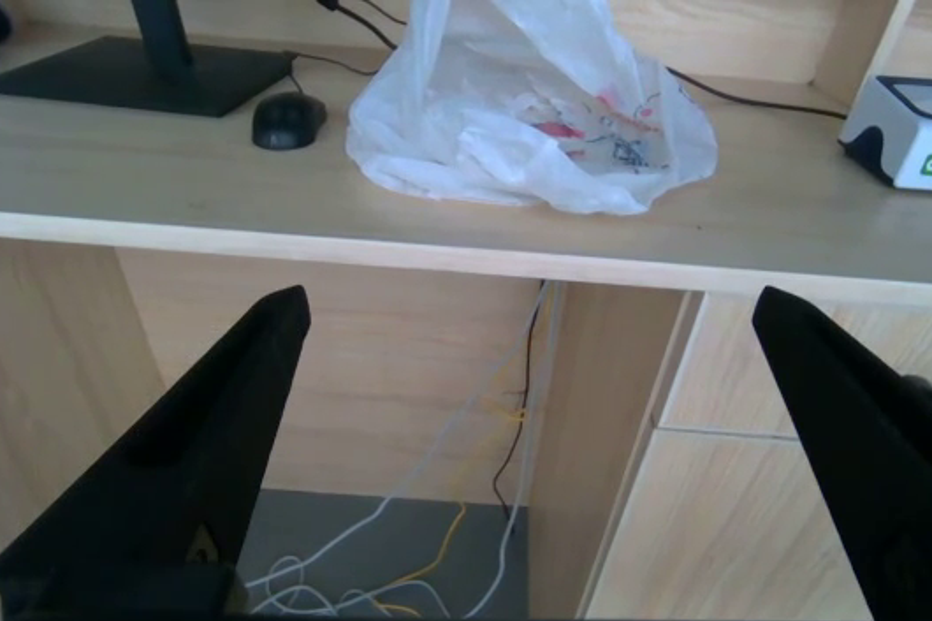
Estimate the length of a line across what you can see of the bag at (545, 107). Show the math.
Physical size ≈ 29.7 cm
Edges: (352, 107), (697, 107)
Size in the image = 697 - 352 = 345 px
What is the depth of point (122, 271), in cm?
96.2
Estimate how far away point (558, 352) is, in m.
0.949
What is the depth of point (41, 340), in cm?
81.4
